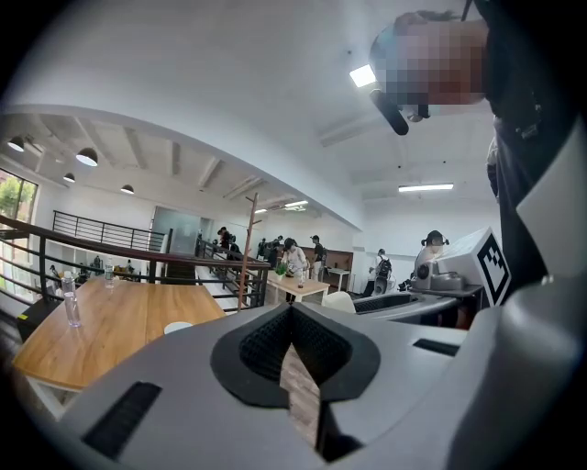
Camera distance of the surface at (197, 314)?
Roughly 65.2 cm from the viewpoint.
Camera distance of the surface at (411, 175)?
Roughly 247.5 cm from the viewpoint.
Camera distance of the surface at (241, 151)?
Roughly 130.8 cm from the viewpoint.
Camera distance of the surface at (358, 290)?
Roughly 371.0 cm from the viewpoint.
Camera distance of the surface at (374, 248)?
Roughly 361.5 cm from the viewpoint.
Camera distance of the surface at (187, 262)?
Roughly 106.5 cm from the viewpoint.
